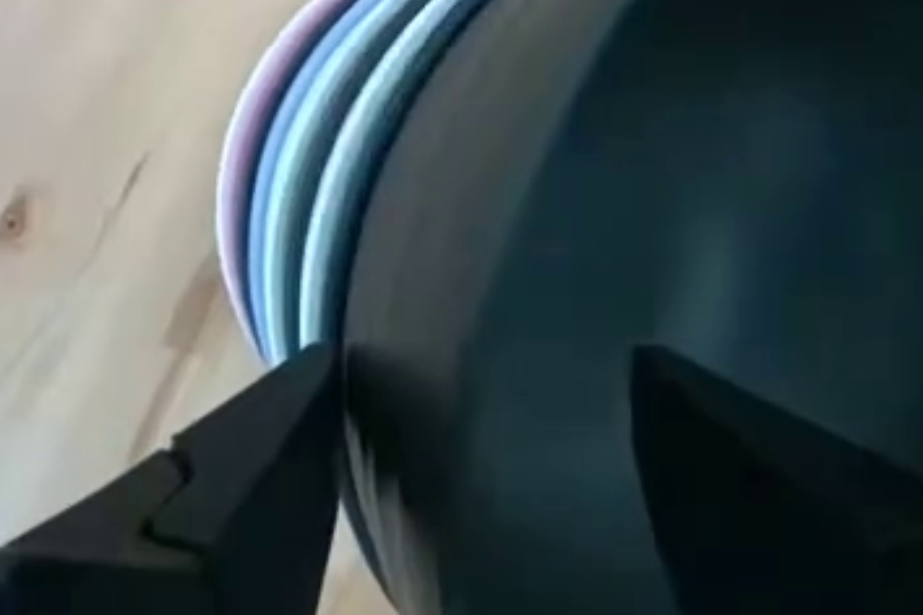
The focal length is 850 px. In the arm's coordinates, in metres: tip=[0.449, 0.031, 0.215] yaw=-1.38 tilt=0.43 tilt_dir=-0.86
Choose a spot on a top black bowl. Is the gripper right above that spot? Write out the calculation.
Top black bowl: pixel (796, 199)
Where the gripper would land: (229, 211)
Offset right in the image: about 0.090 m
Offset up in the image: about 0.017 m
Image right, in the arm's axes = (cos(yaw), sin(yaw)) = (cos(-1.38), sin(-1.38)) = (0.190, -0.982)
Image up, in the arm's axes = (-sin(yaw), cos(yaw)) = (0.982, 0.190)
Move = offset right * image right + offset up * image up = 0.090 * (0.190, -0.982) + 0.017 * (0.982, 0.190) = (0.034, -0.085) m
Goal = tip + move = (0.449, 0.031) + (0.034, -0.085) = (0.483, -0.054) m
Length of the move = sqrt(0.034^2 + (-0.085)^2) = 0.092 m
Lined up (within 0.02 m)? 0.092 >= 0.02, so no
